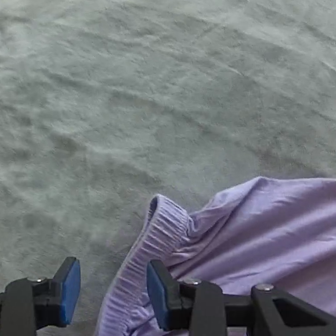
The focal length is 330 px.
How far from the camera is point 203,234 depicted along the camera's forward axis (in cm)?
17.8

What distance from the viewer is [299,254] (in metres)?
0.195

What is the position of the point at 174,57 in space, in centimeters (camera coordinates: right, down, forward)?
(0.8, -9.9, 28.7)

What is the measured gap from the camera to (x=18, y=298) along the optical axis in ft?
0.247

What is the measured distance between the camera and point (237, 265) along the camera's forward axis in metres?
0.174

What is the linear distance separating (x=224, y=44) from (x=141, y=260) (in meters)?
0.221

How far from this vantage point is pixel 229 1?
32.8cm

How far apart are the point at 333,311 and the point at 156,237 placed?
5.18 inches

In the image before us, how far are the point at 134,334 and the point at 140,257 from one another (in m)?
0.041

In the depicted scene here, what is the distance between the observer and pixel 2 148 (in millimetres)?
247

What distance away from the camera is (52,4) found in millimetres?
343

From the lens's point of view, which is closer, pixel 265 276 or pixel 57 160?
pixel 265 276

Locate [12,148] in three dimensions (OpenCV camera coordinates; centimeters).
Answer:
(-12.6, -1.7, 24.7)

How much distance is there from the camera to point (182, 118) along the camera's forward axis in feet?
0.833

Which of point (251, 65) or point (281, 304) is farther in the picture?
point (251, 65)

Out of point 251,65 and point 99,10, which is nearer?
point 251,65

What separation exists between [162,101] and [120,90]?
0.124 feet
